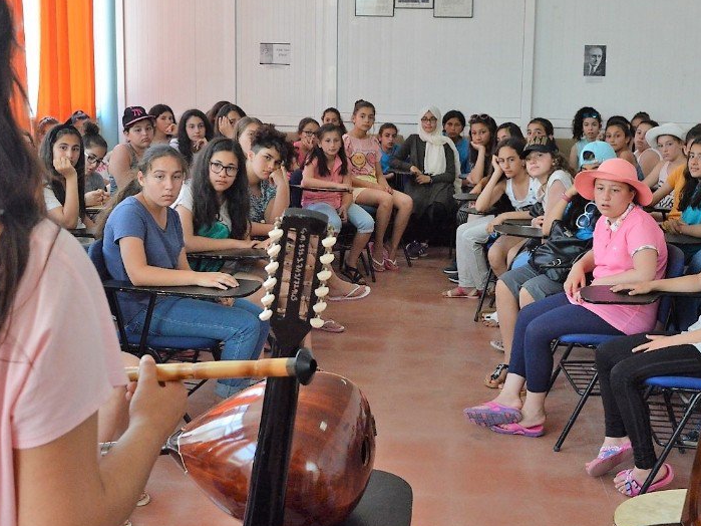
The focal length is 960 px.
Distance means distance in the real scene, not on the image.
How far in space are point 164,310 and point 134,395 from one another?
8.10ft

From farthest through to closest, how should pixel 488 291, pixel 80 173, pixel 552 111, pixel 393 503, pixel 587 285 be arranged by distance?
1. pixel 552 111
2. pixel 488 291
3. pixel 80 173
4. pixel 587 285
5. pixel 393 503

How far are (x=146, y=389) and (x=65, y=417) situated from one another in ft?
0.64

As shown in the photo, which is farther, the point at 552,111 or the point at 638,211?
the point at 552,111

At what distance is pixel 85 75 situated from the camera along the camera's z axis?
8866 mm

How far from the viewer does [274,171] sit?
17.3 ft

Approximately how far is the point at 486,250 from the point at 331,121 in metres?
2.26

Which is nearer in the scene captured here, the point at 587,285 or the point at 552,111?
the point at 587,285

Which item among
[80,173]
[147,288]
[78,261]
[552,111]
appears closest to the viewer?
[78,261]

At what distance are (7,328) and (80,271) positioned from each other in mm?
85

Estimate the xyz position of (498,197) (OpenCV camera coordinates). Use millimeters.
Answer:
(911, -403, 5880)

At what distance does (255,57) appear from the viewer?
9528mm

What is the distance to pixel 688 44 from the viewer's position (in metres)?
9.18

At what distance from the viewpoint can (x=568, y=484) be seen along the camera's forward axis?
10.8 ft

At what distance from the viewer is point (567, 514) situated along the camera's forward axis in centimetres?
303

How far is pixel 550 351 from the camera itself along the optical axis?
3.72 m

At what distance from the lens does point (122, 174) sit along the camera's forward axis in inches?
240

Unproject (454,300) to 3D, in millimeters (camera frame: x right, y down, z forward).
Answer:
(671, 242, 6170)

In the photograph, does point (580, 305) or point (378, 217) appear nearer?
point (580, 305)

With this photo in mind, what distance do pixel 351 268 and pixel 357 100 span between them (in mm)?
2657

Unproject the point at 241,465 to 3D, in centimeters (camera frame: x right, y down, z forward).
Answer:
(-17, 32, 150)

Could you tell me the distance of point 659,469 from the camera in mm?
3167

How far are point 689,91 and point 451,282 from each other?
3.98m
